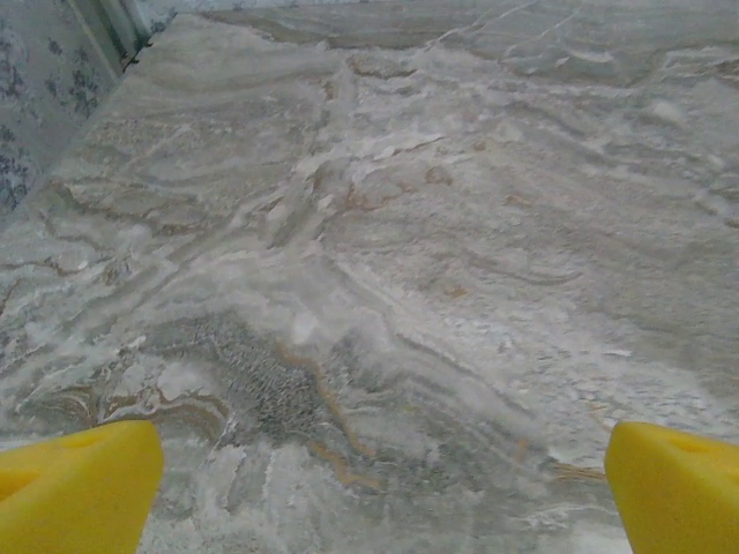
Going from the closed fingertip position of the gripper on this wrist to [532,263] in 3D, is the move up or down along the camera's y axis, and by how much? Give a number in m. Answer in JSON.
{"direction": "up", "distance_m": 0.041}

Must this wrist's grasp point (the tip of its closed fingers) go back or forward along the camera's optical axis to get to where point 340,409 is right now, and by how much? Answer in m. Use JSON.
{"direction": "forward", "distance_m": 0.076}

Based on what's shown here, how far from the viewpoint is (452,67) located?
0.306 meters

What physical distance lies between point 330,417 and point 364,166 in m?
0.141

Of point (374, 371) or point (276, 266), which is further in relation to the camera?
point (276, 266)

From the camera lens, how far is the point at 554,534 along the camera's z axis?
138mm

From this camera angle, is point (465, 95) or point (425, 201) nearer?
point (425, 201)

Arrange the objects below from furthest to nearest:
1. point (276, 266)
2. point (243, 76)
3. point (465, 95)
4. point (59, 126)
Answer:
1. point (59, 126)
2. point (243, 76)
3. point (465, 95)
4. point (276, 266)

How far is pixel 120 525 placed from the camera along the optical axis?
0.082 metres

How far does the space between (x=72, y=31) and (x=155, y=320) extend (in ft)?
1.095

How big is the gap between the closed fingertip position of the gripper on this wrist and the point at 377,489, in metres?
0.068

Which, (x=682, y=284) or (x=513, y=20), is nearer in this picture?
(x=682, y=284)

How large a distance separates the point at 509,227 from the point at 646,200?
69mm

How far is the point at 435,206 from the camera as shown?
0.747 feet

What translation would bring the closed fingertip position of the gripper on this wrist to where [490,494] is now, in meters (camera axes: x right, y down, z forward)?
(0.036, 0.035, 0.053)

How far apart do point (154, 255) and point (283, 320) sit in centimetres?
8.3

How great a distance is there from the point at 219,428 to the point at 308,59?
0.272 m

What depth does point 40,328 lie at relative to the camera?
205 millimetres

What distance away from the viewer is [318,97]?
11.76 inches

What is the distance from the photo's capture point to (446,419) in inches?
6.41

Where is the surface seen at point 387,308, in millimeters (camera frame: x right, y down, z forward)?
(5, 13, 194)

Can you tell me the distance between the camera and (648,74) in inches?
11.02

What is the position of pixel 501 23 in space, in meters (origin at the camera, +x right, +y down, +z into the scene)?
(0.095, -0.191, 0.337)

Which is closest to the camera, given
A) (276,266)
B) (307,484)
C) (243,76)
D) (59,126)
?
(307,484)

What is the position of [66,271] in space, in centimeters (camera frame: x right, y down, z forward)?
(-15.5, -0.3, 22.5)

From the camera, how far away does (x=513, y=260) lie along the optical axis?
20.3 cm

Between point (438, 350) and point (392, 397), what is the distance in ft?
0.087
